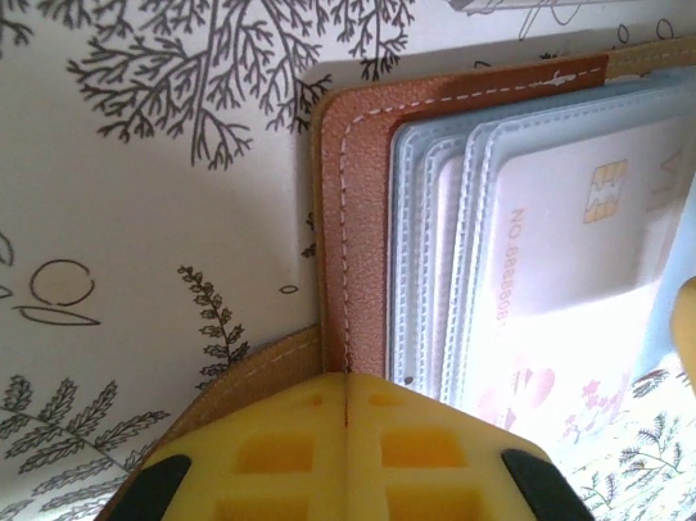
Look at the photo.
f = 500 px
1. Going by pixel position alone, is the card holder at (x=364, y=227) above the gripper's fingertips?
yes
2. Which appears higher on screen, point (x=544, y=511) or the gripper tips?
the gripper tips
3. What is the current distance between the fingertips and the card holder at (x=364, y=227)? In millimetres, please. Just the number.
35
